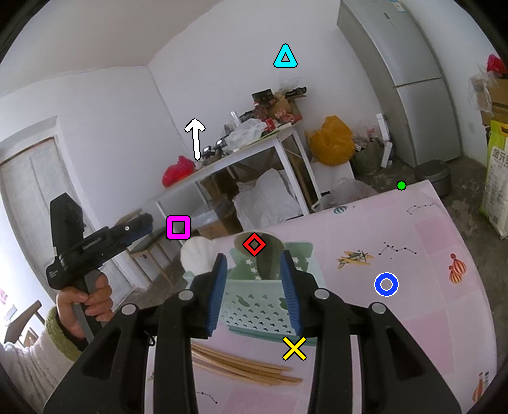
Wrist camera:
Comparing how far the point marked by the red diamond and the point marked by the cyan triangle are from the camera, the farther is the point marked by the cyan triangle.
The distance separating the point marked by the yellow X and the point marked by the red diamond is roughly 16.7 cm.
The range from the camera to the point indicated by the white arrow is 237.8 cm.
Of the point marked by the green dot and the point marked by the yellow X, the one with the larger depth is the point marked by the green dot.
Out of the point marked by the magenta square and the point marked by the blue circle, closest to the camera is the point marked by the blue circle.
